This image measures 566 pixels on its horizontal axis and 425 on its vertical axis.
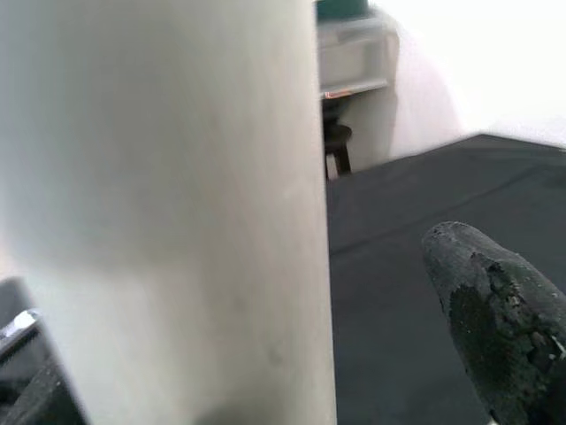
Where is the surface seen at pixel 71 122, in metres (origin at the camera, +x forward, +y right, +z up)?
(0.045, -0.027, 0.011)

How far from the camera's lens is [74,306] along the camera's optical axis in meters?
0.055

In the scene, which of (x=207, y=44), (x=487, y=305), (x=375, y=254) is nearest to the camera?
(x=207, y=44)

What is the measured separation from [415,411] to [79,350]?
249mm

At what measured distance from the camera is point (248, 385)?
0.203 ft

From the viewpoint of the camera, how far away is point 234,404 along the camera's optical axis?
62 millimetres

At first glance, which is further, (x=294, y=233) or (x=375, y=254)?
(x=375, y=254)

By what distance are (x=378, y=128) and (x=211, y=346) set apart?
914mm

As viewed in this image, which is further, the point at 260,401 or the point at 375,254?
the point at 375,254

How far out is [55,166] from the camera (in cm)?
4.7

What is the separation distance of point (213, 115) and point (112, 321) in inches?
1.37

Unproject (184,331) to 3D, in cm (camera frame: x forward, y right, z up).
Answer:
(5.6, -1.6, -1.9)

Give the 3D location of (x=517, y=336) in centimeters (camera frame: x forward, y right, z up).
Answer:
(6.1, 4.0, -2.2)

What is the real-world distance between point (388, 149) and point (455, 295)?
92.1 cm

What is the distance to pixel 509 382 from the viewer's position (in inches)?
2.44

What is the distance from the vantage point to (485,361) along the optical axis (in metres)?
0.067

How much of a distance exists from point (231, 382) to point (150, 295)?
22 mm

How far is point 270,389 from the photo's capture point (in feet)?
0.210

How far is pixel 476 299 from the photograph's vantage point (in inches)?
2.70

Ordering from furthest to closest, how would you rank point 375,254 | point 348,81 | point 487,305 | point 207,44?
point 348,81, point 375,254, point 487,305, point 207,44

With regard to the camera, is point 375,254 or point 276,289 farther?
point 375,254

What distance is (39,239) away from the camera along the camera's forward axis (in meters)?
0.052
